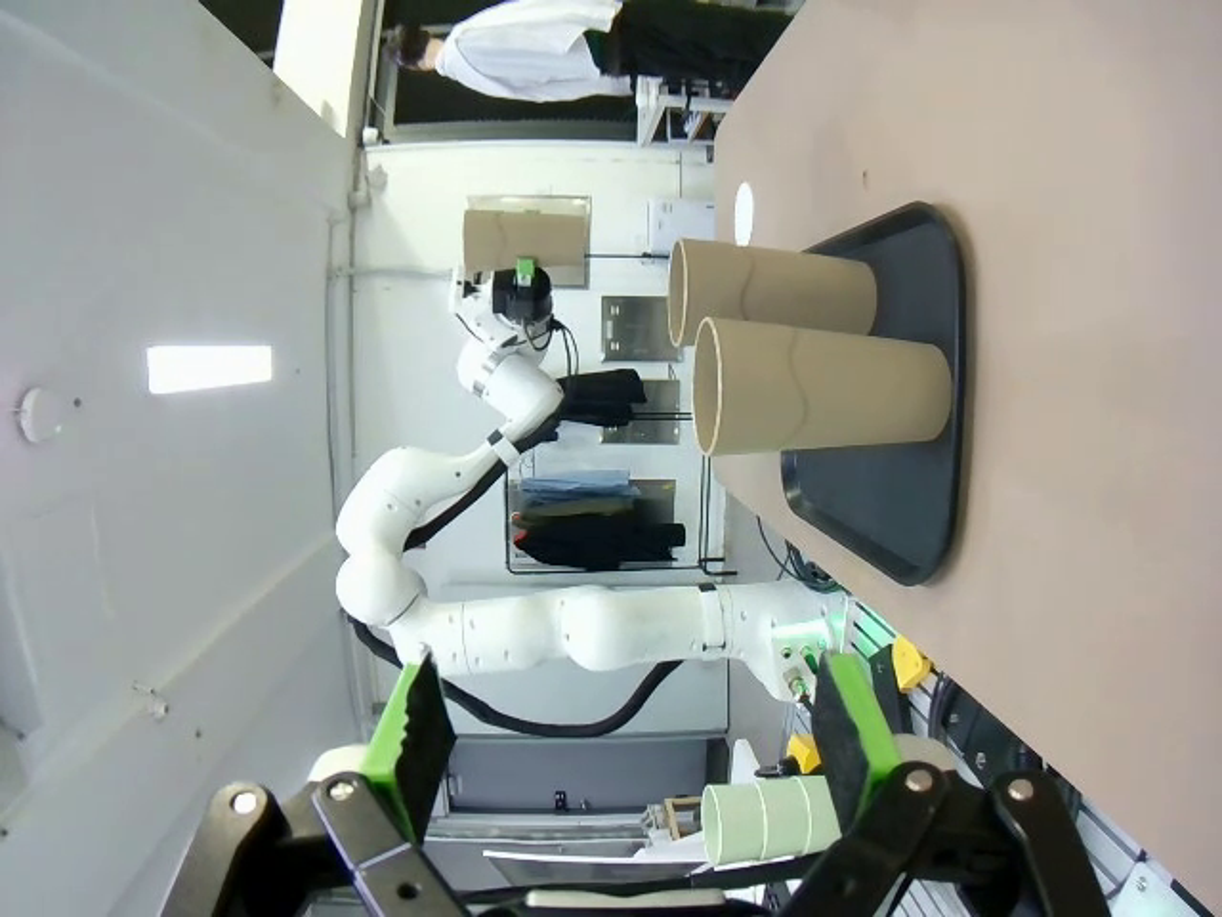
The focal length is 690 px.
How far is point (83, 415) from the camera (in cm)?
168.0
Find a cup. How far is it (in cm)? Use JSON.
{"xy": [718, 281], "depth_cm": 48.8}
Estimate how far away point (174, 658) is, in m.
2.137
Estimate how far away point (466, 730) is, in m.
4.371
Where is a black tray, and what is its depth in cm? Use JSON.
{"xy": [884, 501], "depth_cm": 50.8}
